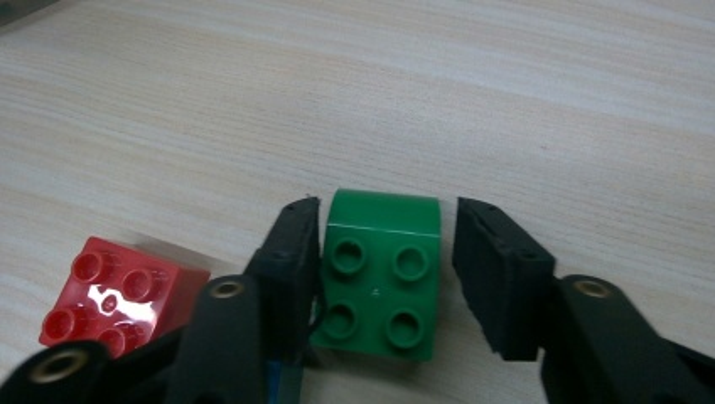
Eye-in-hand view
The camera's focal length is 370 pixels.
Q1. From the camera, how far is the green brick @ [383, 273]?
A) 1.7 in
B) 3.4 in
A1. B) 3.4 in

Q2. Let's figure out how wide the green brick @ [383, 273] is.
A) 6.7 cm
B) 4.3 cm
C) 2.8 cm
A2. C) 2.8 cm

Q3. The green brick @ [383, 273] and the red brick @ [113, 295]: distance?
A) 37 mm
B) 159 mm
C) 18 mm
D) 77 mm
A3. D) 77 mm

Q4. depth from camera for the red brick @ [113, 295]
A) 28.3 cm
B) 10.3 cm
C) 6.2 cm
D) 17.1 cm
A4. B) 10.3 cm

